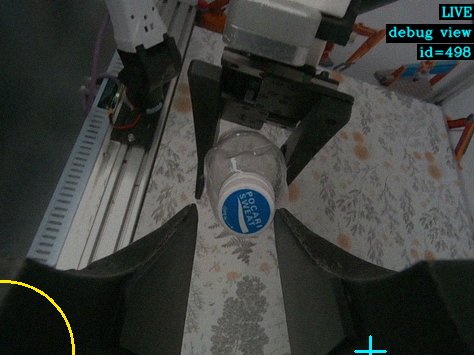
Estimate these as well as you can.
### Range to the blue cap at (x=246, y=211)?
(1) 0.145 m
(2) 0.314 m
1

